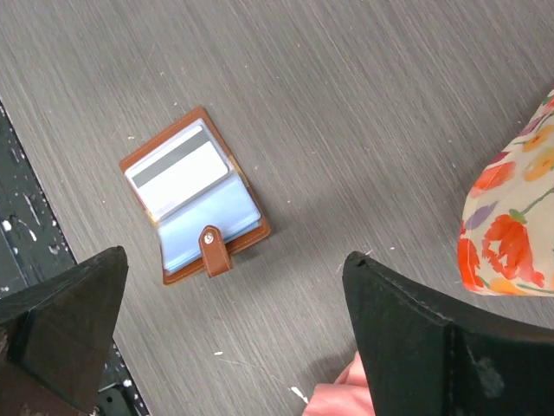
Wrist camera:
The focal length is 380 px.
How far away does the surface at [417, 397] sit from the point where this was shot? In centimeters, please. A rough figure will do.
9 centimeters
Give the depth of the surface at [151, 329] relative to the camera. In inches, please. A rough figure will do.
15 inches
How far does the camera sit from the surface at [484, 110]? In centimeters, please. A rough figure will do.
35 centimeters
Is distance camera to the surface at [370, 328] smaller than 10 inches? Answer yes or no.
Yes
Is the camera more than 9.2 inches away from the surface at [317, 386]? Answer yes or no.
Yes
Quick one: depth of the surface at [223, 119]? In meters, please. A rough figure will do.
0.36 meters
